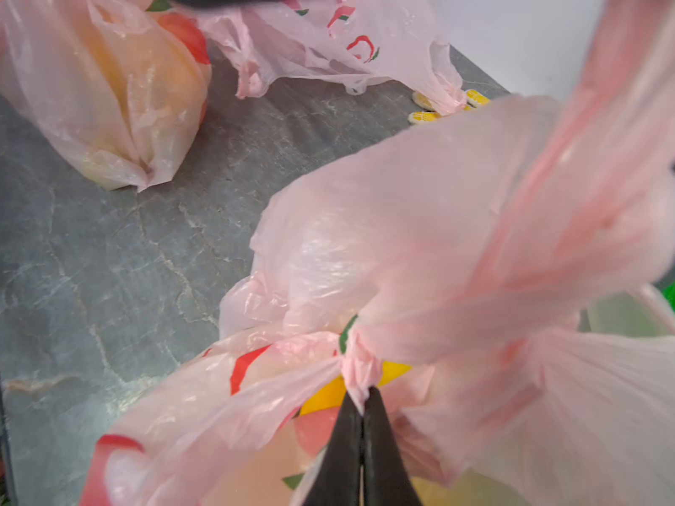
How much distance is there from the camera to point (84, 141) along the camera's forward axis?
10.36 inches

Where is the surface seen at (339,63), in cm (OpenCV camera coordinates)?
(0.4, -24.1, 38.1)

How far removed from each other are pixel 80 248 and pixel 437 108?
1.374 ft

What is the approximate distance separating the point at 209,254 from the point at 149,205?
0.086 metres

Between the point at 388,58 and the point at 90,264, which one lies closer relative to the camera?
the point at 90,264

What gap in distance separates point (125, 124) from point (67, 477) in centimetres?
26.1

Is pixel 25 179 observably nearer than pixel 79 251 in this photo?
No

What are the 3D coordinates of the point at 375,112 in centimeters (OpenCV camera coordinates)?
(5.7, -19.3, 41.0)

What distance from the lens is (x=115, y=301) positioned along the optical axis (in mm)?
265

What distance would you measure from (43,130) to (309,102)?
0.907 ft

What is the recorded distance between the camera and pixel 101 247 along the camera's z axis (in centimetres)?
28.6

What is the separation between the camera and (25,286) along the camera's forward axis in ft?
0.872

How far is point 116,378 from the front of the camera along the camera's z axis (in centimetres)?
23.8

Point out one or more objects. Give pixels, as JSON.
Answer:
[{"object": "yellow banana", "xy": [324, 396]}]

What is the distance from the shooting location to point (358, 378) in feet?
0.293

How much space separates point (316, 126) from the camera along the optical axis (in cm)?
38.6

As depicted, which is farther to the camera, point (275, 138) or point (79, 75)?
point (275, 138)

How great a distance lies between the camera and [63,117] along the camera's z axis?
25.4cm
